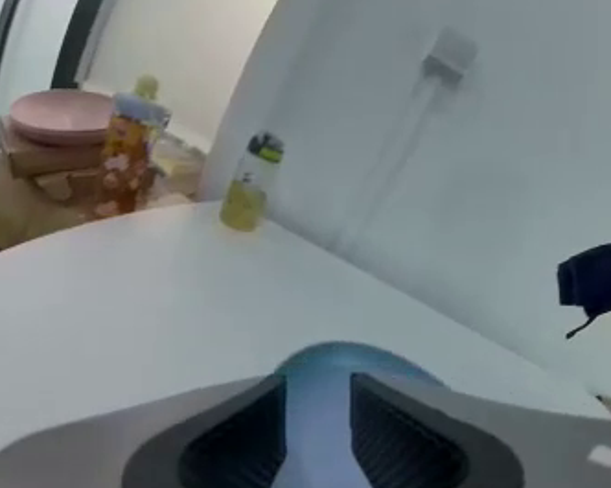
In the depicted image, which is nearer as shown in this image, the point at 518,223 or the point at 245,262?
the point at 245,262

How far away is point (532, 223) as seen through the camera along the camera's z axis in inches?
20.74

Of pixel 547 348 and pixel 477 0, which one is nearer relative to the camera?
pixel 477 0

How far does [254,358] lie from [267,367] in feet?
0.053

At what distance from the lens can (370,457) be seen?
0.310ft

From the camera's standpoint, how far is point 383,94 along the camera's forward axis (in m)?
0.517

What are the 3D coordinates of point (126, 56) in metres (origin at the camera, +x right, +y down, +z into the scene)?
(-0.748, -0.762, 0.908)

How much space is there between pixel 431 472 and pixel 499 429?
23mm

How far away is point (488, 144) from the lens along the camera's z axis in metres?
0.503

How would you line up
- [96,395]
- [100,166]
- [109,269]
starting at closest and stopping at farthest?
[96,395], [109,269], [100,166]

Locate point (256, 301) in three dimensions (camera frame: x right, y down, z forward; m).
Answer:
(-0.064, 0.074, 0.356)

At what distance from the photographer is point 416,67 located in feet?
1.592

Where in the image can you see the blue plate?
(352, 371)

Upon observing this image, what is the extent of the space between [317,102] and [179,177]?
0.395 meters

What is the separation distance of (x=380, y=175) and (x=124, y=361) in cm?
54.3

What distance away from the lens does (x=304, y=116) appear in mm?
558

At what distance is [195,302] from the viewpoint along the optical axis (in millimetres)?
304

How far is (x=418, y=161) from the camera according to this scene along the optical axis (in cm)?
54.8
